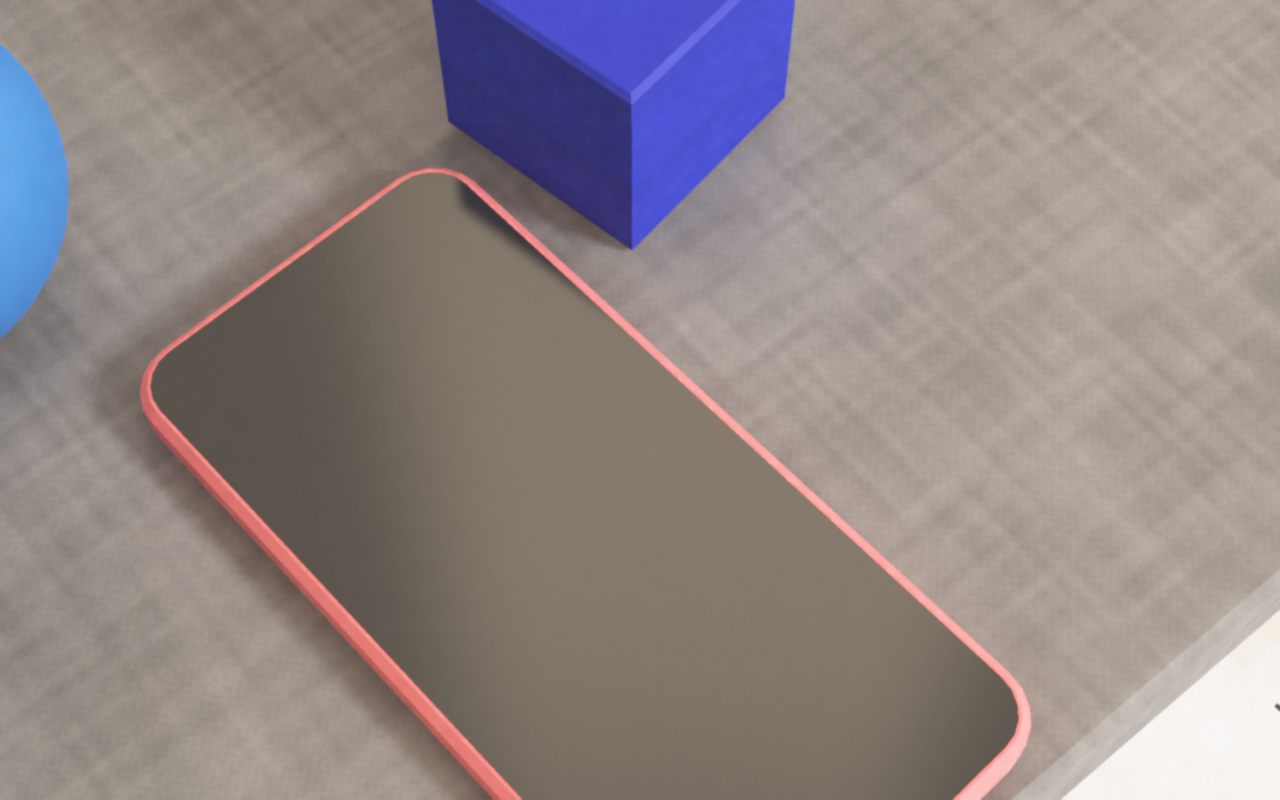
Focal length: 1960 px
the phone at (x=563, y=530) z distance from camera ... 31 cm
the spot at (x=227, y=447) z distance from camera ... 32 cm
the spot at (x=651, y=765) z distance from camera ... 29 cm
